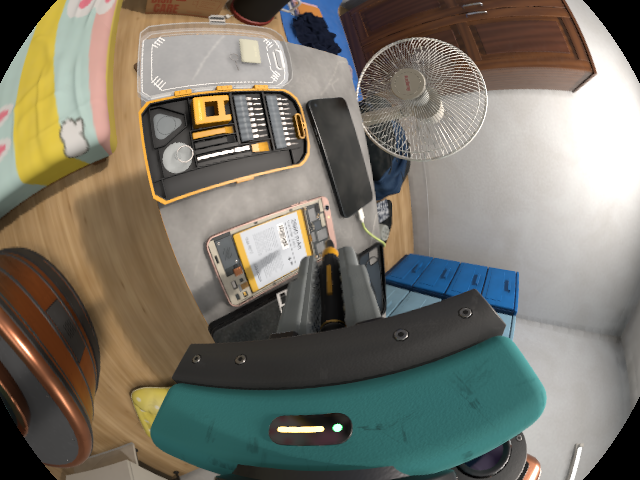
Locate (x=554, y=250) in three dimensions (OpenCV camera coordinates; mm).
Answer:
(1770, 79, 917)

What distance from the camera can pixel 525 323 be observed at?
45.98 inches

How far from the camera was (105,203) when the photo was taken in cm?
44.9

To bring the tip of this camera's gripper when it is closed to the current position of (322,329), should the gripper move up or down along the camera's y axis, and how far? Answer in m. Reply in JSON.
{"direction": "down", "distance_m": 0.024}

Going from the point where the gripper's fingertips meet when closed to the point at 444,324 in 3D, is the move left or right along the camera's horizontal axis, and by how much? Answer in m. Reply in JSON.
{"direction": "right", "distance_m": 0.028}

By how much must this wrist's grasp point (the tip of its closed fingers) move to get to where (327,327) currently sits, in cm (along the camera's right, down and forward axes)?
(-0.3, 2.3, -6.1)

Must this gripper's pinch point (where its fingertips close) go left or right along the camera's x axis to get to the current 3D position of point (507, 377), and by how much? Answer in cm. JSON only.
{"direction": "right", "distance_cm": 3.4}

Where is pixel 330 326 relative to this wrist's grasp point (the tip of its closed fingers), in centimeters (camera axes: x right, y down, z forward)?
(-0.2, 2.2, -6.1)

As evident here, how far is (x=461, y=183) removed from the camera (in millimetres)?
1395

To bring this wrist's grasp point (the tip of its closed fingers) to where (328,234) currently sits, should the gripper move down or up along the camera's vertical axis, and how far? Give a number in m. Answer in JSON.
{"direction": "up", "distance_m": 0.023}

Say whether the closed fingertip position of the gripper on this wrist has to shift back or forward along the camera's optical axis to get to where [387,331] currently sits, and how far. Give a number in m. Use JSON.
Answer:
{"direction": "back", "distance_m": 0.096}

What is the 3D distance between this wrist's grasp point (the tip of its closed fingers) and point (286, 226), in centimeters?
9.1

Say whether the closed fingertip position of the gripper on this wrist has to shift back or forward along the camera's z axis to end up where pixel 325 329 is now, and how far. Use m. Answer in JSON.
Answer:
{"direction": "back", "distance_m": 0.061}

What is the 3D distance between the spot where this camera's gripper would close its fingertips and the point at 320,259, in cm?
11.5

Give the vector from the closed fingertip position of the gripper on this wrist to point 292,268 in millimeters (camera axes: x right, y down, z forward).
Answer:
(-38, 15, 87)

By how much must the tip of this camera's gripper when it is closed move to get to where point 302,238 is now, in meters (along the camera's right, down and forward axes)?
(-0.027, -0.018, 0.091)

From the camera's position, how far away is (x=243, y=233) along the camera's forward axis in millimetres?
194
